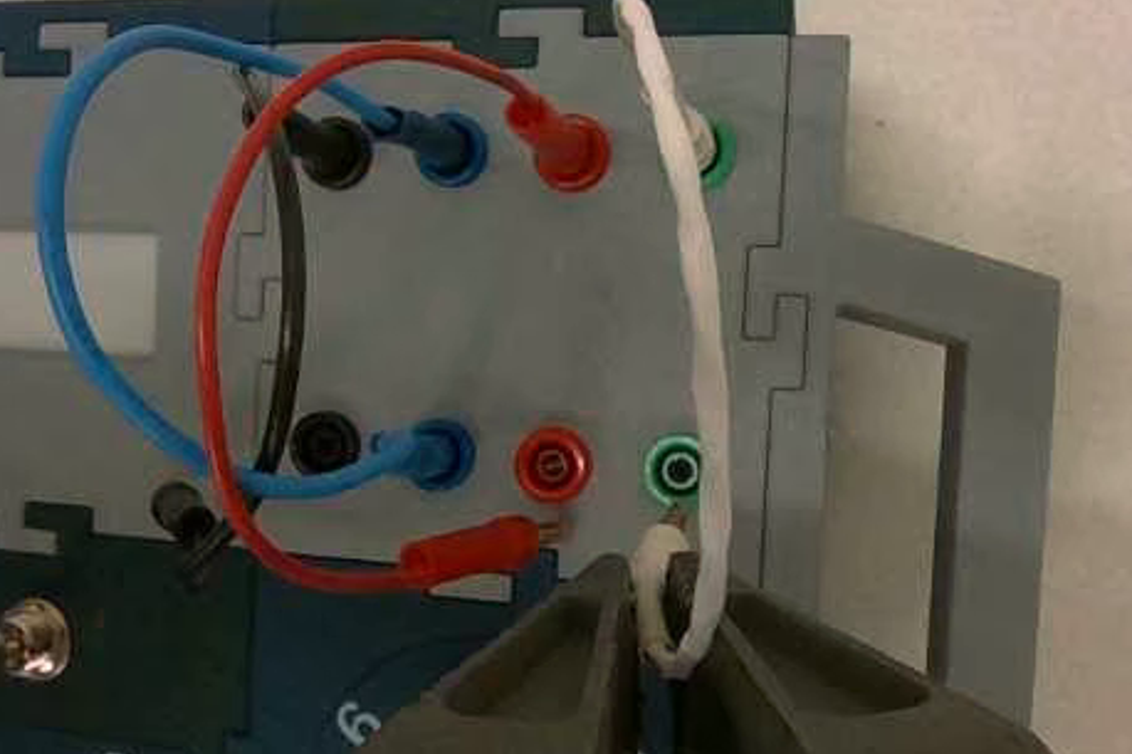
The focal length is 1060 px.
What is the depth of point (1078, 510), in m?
0.256
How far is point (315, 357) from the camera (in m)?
0.205
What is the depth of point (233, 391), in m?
0.209
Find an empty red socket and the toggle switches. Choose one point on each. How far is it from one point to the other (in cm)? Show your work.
Empty red socket: at (552, 461), depth ≈ 19.4 cm
Toggle switches: at (28, 641), depth ≈ 21.3 cm
Difference in the image plane ≈ 11.4 cm
Depth difference = 21.3 − 19.4 = 1.9 cm
Straight-line distance = √(difference in the image plane² + depth difference²) = √(11.4² + 1.9²) = 11.6 cm
